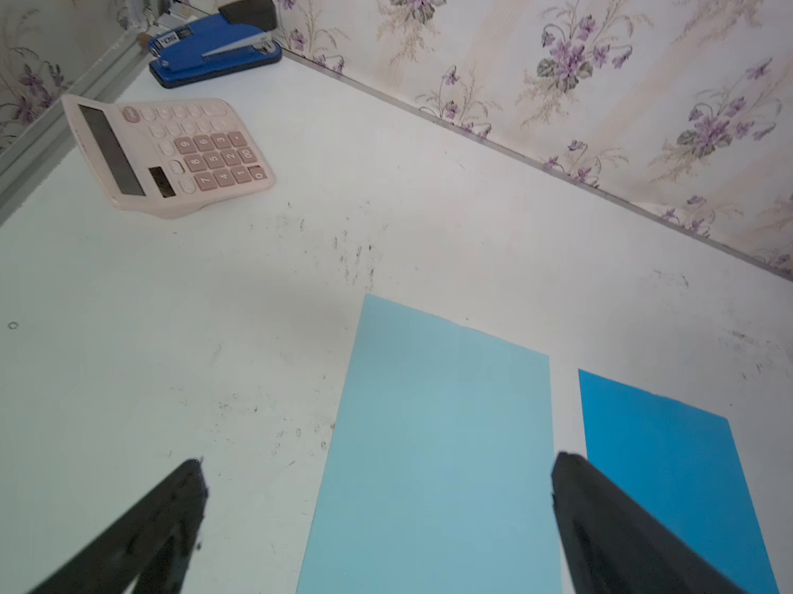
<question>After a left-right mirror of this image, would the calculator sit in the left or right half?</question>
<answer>right</answer>
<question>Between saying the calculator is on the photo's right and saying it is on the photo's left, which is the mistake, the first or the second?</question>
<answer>the first</answer>
